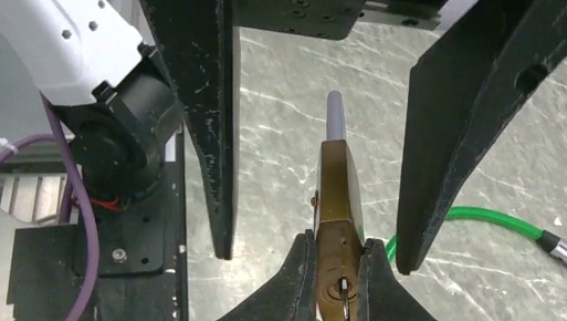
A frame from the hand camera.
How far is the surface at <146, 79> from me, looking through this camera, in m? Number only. 0.367
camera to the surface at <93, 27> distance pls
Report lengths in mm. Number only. 339
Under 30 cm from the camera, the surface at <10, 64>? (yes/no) No.
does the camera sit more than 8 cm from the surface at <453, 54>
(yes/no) Yes.
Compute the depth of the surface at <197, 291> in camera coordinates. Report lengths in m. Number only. 0.437
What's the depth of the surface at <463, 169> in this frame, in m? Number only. 0.130
